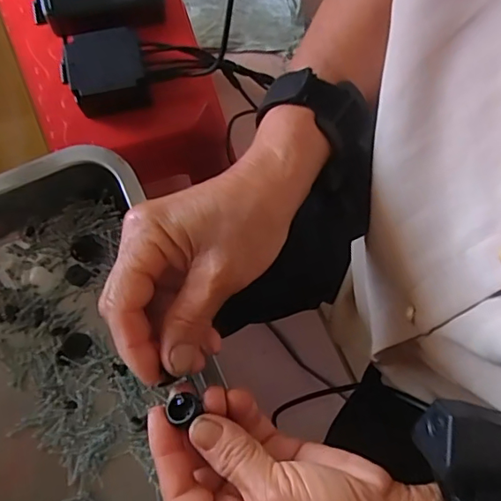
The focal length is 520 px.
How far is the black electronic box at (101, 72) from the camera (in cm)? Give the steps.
Opposite edges: (95, 31), (114, 113)
Real span ≈ 9.3 cm
Apparent span = √((114 − 95)² + (113 − 31)²) = 84 px
Distance = focal length × real span / apparent span = 520 × 9.3 / 84 = 57.6 cm
